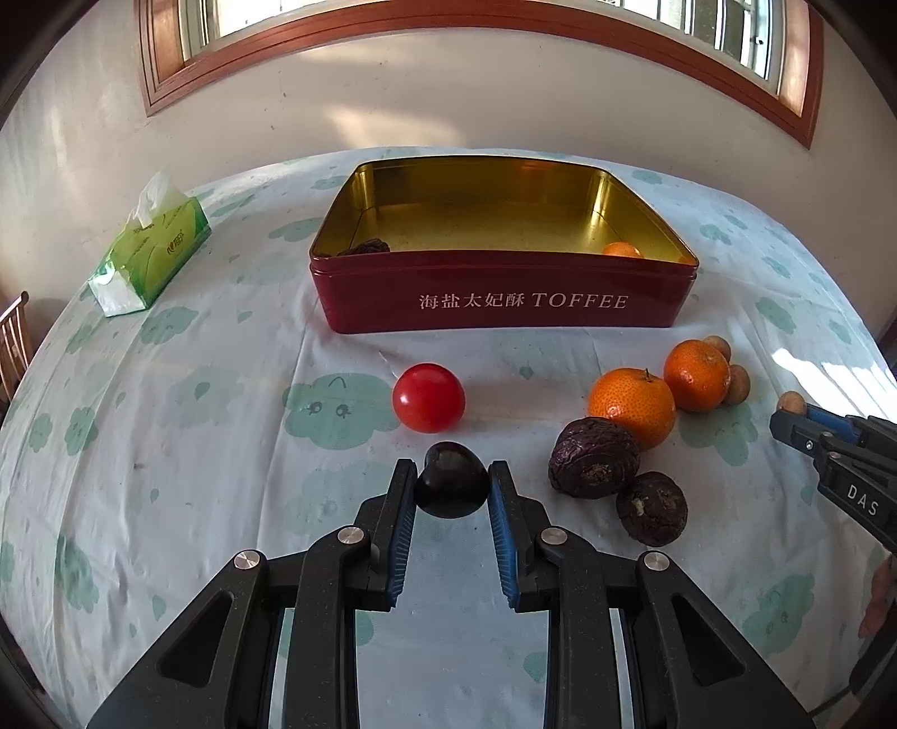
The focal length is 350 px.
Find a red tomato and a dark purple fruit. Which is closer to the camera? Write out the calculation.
Red tomato: pixel (430, 397), depth ≈ 14.1 cm
Dark purple fruit: pixel (449, 478), depth ≈ 11.0 cm
Comparison: 11.0 < 14.1
Closer: dark purple fruit
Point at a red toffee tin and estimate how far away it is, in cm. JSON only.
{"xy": [505, 293], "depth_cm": 17.8}
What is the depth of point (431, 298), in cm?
17.9
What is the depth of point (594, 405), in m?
0.141
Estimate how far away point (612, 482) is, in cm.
11.9
